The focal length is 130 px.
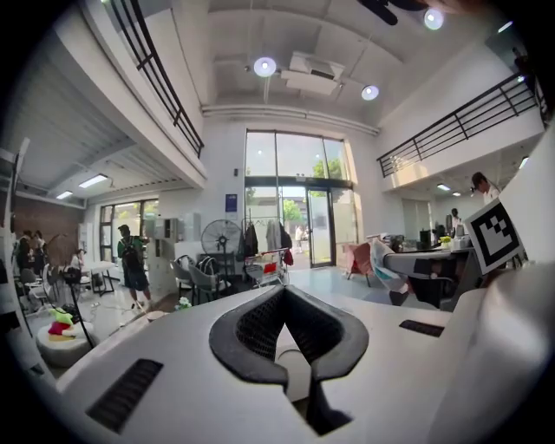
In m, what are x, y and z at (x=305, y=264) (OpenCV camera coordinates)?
(0.701, 1.228, 3.613)

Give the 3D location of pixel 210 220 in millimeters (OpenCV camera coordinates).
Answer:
(-1722, -13, 2959)

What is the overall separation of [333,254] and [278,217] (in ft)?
6.56

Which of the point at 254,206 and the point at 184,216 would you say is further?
the point at 254,206

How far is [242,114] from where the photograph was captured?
10.284 feet

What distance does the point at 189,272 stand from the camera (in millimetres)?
1514

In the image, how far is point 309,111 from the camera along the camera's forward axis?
3.25 meters

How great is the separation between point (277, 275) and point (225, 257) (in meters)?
1.07

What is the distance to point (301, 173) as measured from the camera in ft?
12.41

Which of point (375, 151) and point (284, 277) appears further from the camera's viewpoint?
point (375, 151)

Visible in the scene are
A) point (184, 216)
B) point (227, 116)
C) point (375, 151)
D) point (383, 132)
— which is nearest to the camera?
point (184, 216)

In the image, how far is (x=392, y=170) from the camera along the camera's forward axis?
11.605 feet

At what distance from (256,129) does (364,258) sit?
15.047ft

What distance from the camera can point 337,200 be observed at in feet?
13.01

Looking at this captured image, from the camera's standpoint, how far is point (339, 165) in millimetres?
4125

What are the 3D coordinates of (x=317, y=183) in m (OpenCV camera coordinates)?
(1.116, -1.155, 3.832)

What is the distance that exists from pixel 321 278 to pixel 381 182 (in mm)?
4000

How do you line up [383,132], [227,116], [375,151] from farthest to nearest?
[375,151]
[383,132]
[227,116]

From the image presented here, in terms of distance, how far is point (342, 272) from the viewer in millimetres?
3065

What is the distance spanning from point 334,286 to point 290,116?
4.73 metres

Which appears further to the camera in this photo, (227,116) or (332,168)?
(332,168)

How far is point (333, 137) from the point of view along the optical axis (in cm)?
412.2

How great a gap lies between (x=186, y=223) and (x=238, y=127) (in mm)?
3060
